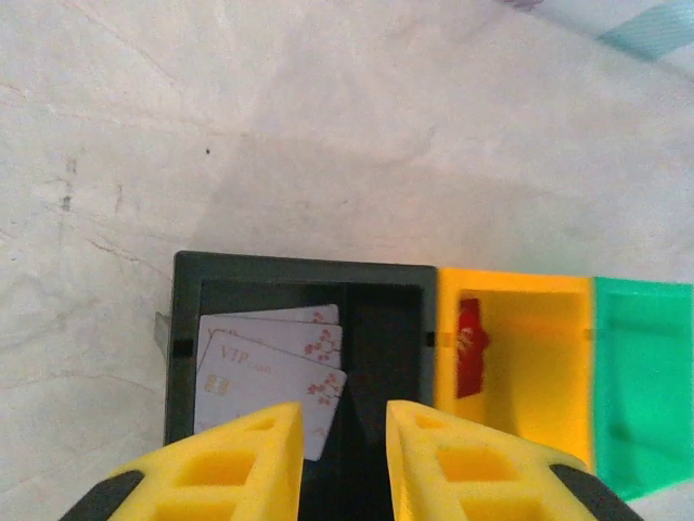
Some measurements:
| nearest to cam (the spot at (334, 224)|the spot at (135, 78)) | The spot at (135, 78) |
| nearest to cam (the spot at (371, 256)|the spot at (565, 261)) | The spot at (371, 256) |
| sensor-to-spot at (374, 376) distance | 23 centimetres |
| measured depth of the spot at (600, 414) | 26 centimetres |
